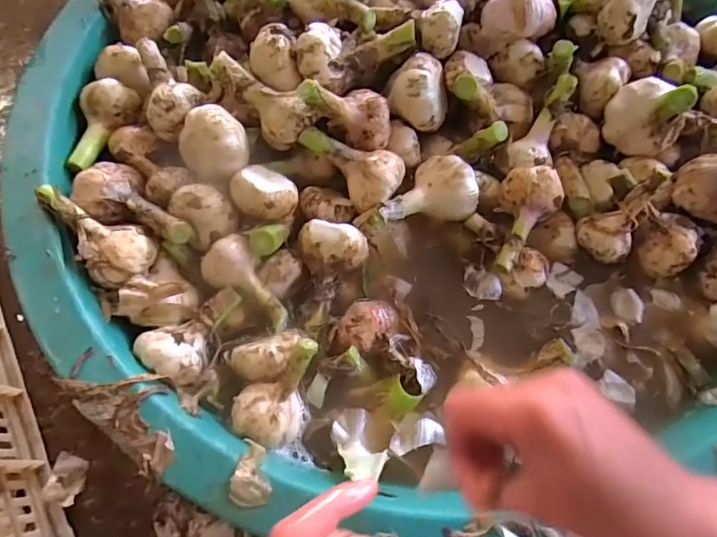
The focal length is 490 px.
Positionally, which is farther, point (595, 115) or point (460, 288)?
point (595, 115)

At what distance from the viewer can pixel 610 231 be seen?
0.409 metres

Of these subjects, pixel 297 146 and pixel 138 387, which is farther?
pixel 297 146

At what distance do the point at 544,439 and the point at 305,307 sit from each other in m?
0.238

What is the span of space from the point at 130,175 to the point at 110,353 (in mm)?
160

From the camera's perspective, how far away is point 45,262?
382 mm

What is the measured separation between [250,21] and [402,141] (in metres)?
0.199

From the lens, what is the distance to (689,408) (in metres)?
0.370

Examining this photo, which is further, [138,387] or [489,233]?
[489,233]

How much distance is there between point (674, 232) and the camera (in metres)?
0.405

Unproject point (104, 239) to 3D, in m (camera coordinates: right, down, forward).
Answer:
(-0.199, -0.023, 0.391)

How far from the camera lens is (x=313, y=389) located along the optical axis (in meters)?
0.386

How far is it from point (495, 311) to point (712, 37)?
1.201 ft

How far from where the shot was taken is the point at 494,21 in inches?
17.95

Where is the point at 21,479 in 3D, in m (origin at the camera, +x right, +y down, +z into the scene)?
(-0.327, 0.205, 0.487)

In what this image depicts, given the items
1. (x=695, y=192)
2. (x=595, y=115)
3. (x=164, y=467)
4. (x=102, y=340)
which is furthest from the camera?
(x=595, y=115)

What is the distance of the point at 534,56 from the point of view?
0.457 m

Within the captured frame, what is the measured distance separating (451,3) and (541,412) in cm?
38.7

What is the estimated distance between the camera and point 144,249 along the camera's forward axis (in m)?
0.391

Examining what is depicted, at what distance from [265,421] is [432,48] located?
35.8 cm

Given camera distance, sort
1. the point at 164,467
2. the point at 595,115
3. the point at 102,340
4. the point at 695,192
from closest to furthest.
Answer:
the point at 164,467 → the point at 102,340 → the point at 695,192 → the point at 595,115

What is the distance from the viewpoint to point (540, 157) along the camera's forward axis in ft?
1.460

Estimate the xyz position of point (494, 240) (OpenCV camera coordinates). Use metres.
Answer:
(0.120, -0.025, 0.423)
